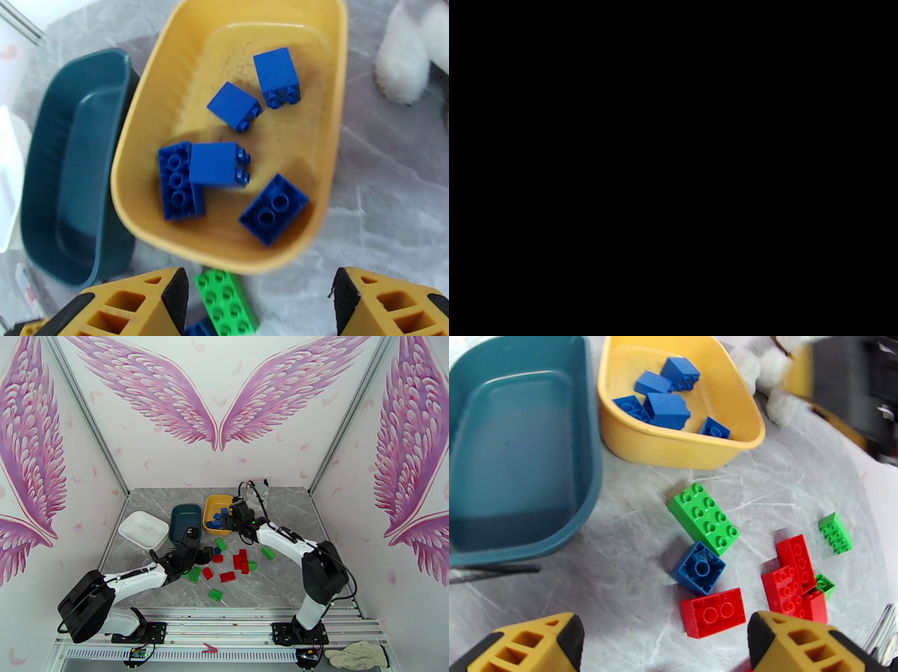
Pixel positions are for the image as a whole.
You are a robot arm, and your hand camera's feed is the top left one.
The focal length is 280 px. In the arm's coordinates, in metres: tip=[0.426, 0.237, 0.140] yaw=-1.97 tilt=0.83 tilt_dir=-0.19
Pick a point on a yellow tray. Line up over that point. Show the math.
Yellow tray: at (319, 115)
Spot straight below the gripper: (286, 264)
Offset right in the image ≈ 0.025 m
Offset up in the image ≈ 0.118 m
Image right, in the arm's axes = (cos(yaw), sin(yaw)) = (cos(-1.97), sin(-1.97)) = (-0.389, -0.921)
Image up, in the arm's axes = (-sin(yaw), cos(yaw)) = (0.921, -0.389)
Move = offset right × image right + offset up × image up = 0.025 × (-0.389, -0.921) + 0.118 × (0.921, -0.389) = (0.099, -0.069) m
Target = tip + move = (0.426, 0.237) + (0.099, -0.069) = (0.525, 0.168) m
Distance to move = √(0.099² + (-0.069)²) = 0.121 m
Lined up already (within 0.02 m)? 0.121 ≥ 0.02, so no
